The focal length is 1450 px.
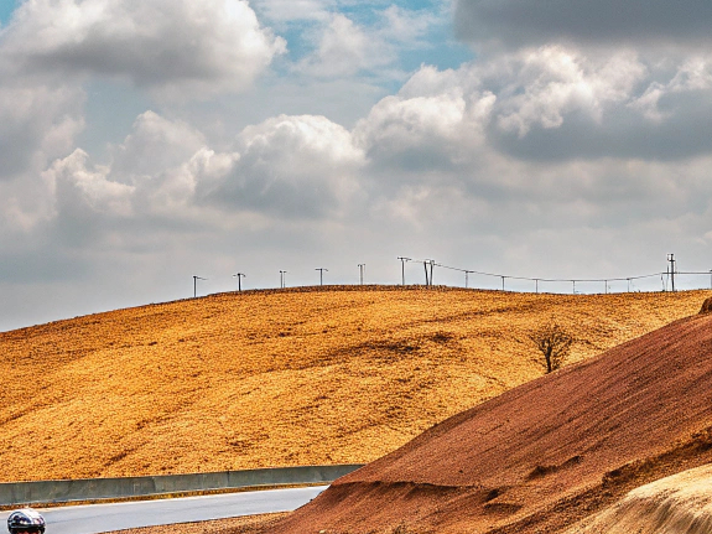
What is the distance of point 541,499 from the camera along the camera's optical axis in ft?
87.3

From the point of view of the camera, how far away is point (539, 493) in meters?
27.1

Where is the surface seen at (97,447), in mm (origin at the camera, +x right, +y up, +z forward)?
(-13018, -9107, 72070)

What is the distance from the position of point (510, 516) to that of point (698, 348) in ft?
24.6

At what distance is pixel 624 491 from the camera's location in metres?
24.8

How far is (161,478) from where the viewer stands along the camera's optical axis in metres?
51.8

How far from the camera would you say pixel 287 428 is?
7009cm

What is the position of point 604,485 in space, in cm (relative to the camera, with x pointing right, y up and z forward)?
(437, -384, 2537)

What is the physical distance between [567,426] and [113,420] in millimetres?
50482

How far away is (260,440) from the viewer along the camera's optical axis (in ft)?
224

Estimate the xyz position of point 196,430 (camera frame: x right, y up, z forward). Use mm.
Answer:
(-7970, -8168, 71599)

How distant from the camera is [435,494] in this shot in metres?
29.9

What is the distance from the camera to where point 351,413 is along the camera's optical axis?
71.9m

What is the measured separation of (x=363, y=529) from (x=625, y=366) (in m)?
7.54

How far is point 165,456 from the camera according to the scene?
6754cm

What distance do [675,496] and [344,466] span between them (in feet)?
127
